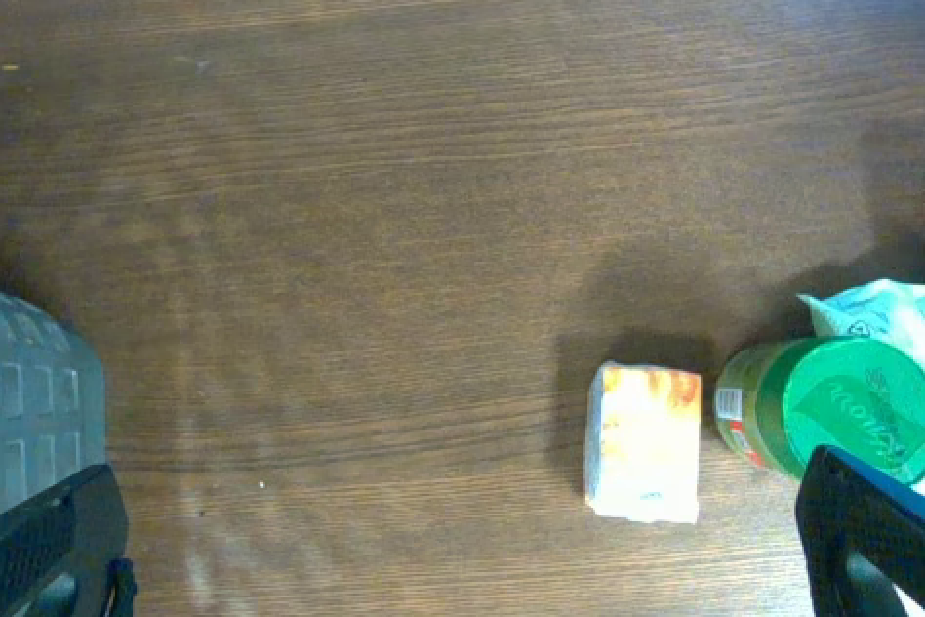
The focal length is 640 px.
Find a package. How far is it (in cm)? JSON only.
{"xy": [643, 442], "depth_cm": 31.7}
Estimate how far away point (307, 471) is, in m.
0.353
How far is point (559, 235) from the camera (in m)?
0.368
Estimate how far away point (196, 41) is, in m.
0.401
